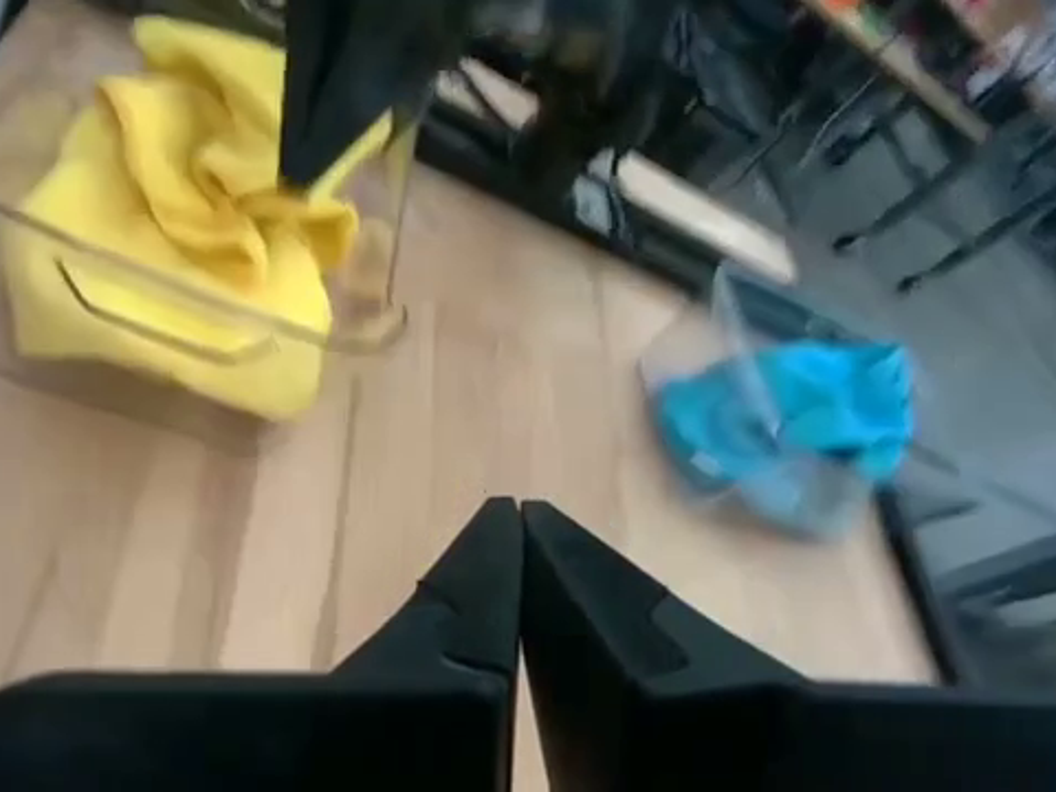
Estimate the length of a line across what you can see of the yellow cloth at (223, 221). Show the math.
Real size ~ 15.3 cm
Opposite edges: (48, 172), (345, 255)
Size in the image = sqrt((345 - 48)**2 + (255 - 172)**2) = 308 px
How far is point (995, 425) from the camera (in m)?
3.166
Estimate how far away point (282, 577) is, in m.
0.313
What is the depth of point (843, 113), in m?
3.261
